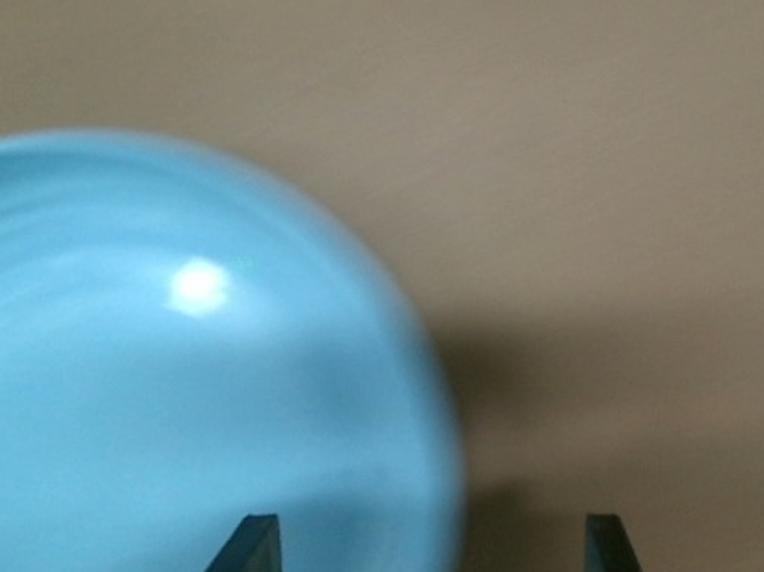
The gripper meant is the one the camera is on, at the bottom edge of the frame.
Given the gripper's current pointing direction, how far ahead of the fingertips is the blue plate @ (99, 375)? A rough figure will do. 2 in in the pointing direction.
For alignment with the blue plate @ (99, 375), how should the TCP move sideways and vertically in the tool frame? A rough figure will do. It needs 4 in to the left and 1 in up.
